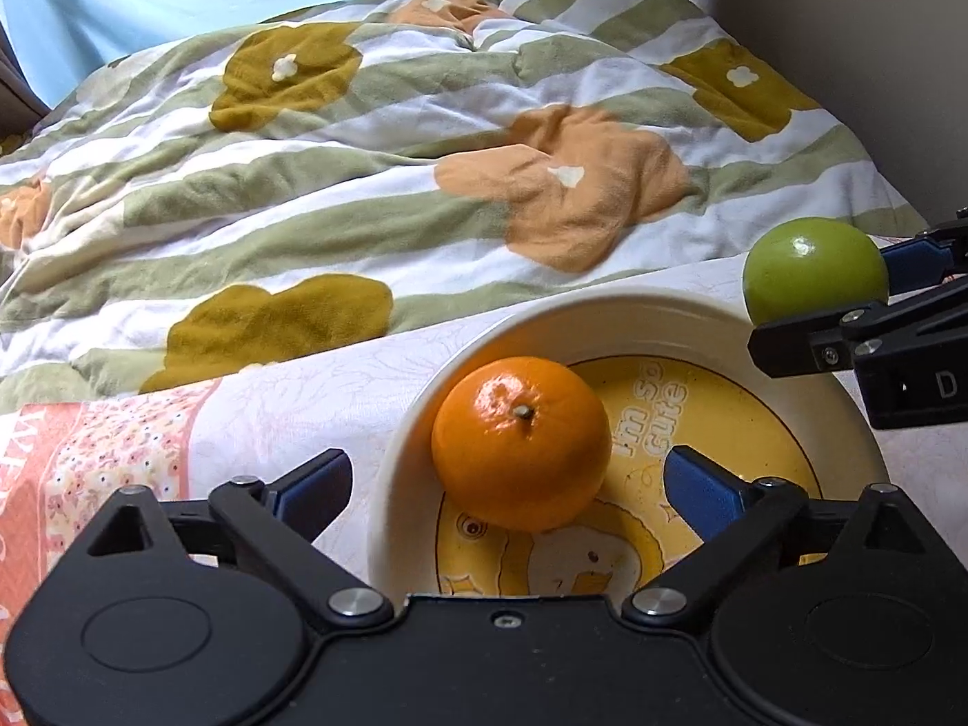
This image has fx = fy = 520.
1. If this photo were flipped upside down, would the green apple appear below the large orange @ (521, 436)?
yes
2. Would it be wrong to say the green apple is in the right half of the picture?
no
3. Trimming the image upward from its lower edge, which of the large orange @ (521, 436) or the green apple is the last to be trimmed off?
the green apple
4. After turning the image 90 degrees clockwise, is the large orange @ (521, 436) below or above the green apple?
above
